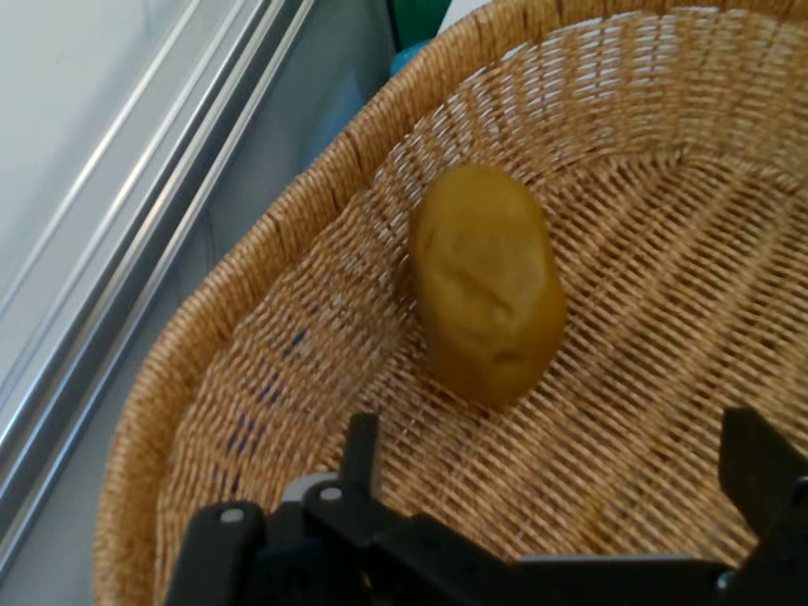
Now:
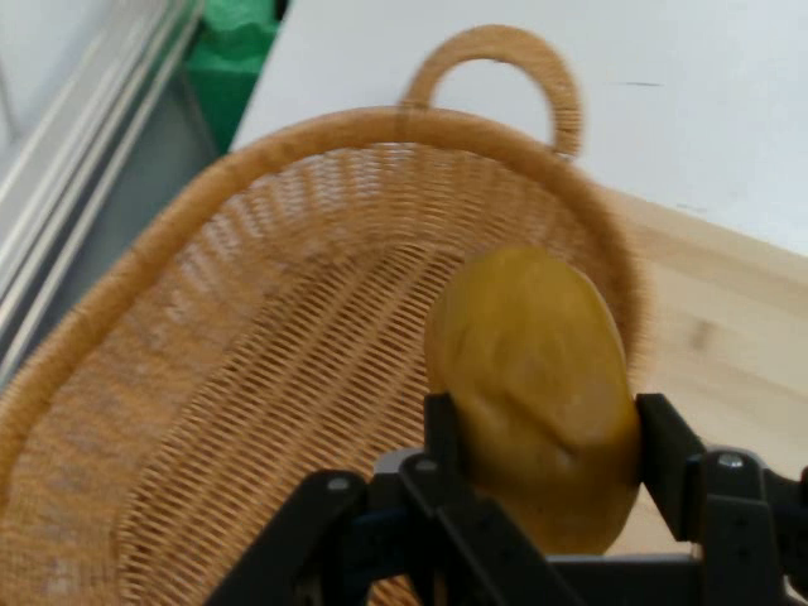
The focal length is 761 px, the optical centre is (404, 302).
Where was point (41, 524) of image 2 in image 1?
[207, 498]
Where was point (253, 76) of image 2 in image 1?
out of view
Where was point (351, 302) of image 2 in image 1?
[622, 236]
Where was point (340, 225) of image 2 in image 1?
[605, 124]
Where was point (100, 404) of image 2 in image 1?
[287, 342]
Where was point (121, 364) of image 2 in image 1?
[316, 291]
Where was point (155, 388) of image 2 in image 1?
[354, 326]
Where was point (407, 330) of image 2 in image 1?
[702, 281]
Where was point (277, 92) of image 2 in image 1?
out of view
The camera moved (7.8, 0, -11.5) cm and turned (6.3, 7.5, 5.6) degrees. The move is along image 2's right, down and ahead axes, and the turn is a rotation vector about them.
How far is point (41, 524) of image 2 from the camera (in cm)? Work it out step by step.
Match in image 1: (207, 498)
Lens distortion: small
Corrected for the turn = (207, 498) rotated by (-6.3, -7.5, -5.6) degrees = (113, 626)
Parallax in y = 626 − 524 = 102 px
Pixels from centre = 626 − 302 = 324 px
Depth = (focal length × move down − pixels from centre × move ahead) ÷ parallax = (761 × 0 − 324 × (-11.5)) ÷ 102 = (0 − (-3726)) ÷ 102 = 3726 ÷ 102 = 36.5 cm
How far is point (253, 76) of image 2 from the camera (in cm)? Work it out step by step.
Match in image 1: out of view, so can't triangulate
Estimated depth ≈ 75.0 cm
